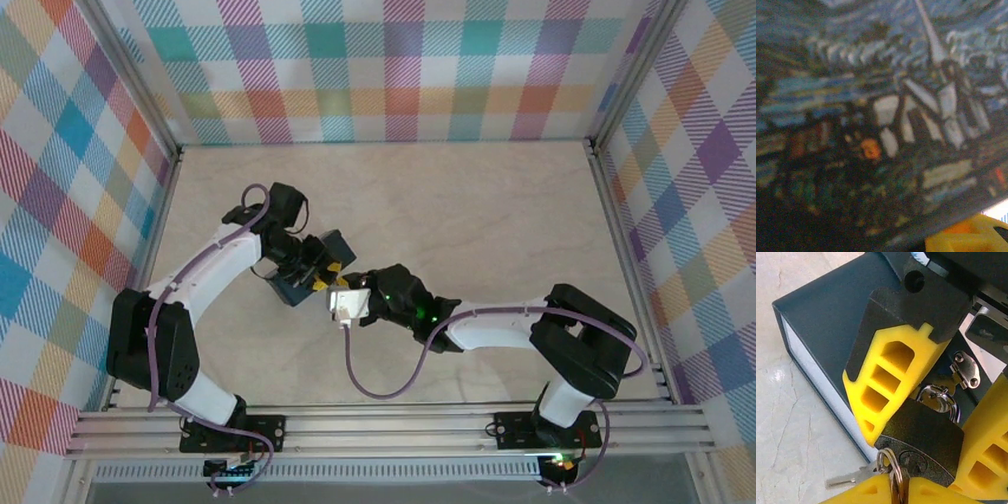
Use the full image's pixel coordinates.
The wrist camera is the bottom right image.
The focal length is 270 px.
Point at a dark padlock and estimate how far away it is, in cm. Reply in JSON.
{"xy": [923, 431], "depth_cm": 10.2}
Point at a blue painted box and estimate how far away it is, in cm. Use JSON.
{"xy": [827, 308], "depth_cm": 13.6}
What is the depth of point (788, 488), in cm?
19.6
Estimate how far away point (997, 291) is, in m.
0.07
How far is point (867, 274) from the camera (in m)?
0.15
